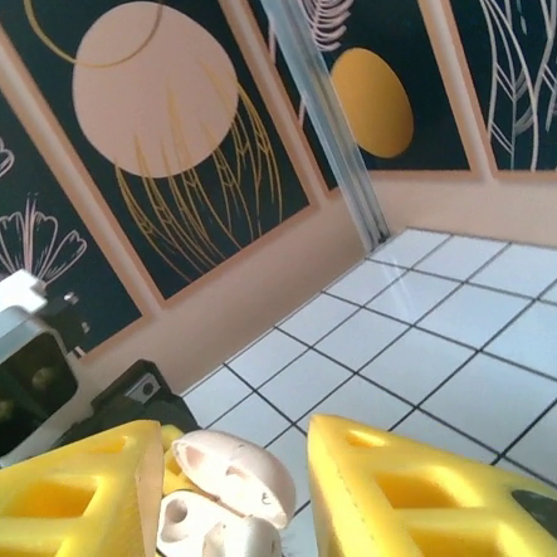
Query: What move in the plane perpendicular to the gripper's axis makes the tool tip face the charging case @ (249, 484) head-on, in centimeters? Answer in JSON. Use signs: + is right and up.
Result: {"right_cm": 0.6, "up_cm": -5.3}
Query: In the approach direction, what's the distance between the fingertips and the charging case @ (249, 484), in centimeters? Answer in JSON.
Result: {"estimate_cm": 3.4}
